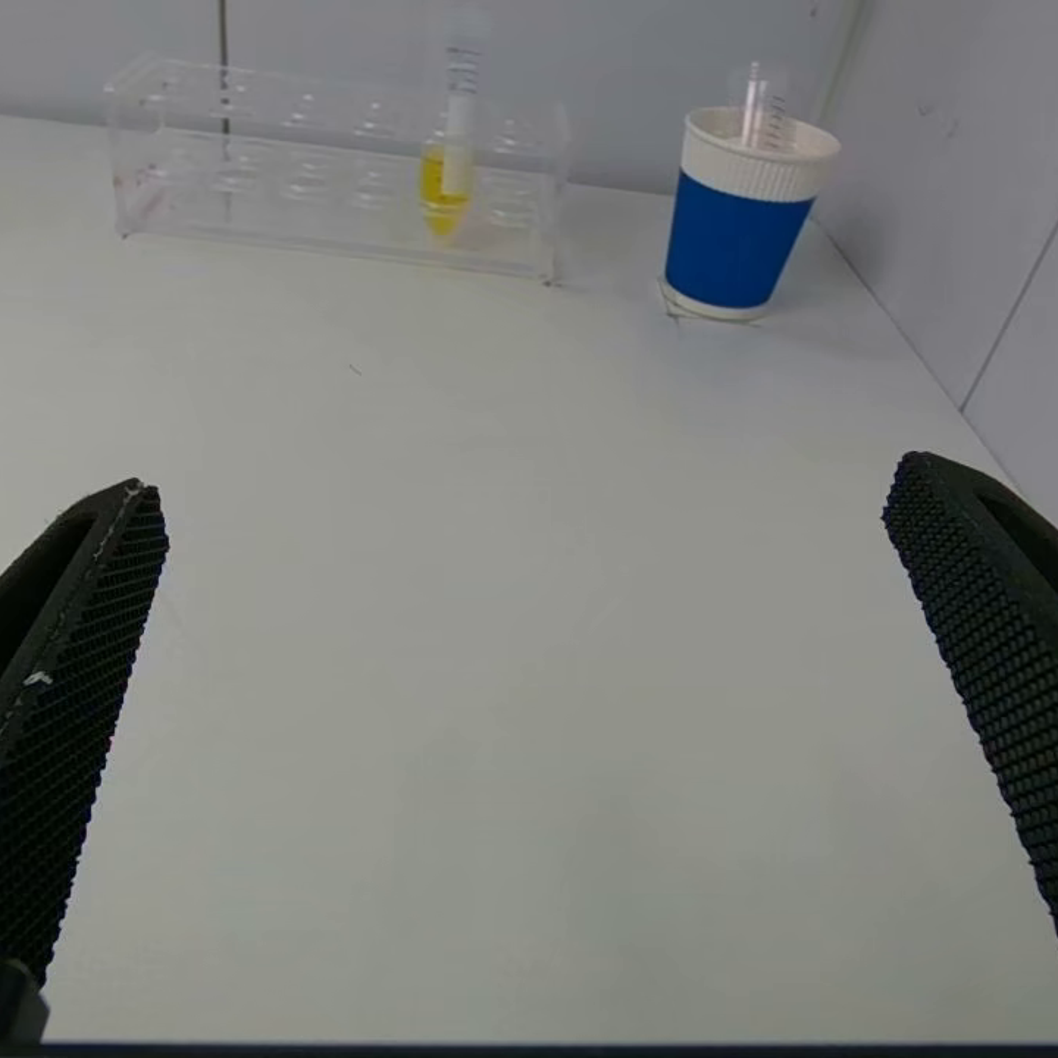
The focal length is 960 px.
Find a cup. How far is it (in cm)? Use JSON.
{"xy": [747, 185], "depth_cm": 46.0}
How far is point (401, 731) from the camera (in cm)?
27.3
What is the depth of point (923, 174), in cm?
52.3
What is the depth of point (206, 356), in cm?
42.1
